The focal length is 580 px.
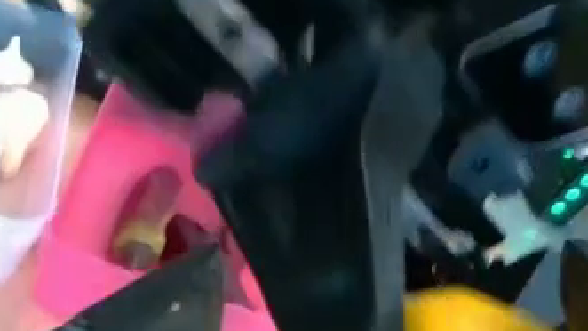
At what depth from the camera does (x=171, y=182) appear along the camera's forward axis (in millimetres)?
502

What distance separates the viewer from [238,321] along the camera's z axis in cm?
38.0

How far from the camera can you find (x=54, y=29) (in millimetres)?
526

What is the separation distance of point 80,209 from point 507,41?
1.240 feet

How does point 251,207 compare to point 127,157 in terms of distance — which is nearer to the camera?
point 251,207

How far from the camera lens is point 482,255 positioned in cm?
17.8

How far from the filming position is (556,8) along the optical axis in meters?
0.149

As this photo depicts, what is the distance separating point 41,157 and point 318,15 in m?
0.381

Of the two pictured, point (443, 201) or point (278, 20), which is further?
point (443, 201)

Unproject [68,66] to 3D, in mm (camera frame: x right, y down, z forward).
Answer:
(-200, -88, 532)

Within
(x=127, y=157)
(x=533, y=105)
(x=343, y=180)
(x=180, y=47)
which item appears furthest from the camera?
(x=127, y=157)

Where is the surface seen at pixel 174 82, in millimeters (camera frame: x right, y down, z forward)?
(-29, -21, 147)

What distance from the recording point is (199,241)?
44.5 cm

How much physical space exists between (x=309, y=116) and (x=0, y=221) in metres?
0.272

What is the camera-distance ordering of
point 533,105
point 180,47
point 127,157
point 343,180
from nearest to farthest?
point 343,180 < point 180,47 < point 533,105 < point 127,157

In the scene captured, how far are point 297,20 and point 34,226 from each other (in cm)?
26.9

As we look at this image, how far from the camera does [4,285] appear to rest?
0.378 meters

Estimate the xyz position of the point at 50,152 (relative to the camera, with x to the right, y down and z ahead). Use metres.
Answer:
(-0.182, -0.010, 0.449)

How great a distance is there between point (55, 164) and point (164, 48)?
30.8 centimetres

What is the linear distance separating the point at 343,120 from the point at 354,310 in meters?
0.041

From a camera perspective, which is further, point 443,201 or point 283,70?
point 443,201

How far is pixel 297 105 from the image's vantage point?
128 mm

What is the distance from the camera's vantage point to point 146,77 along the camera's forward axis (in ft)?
0.470
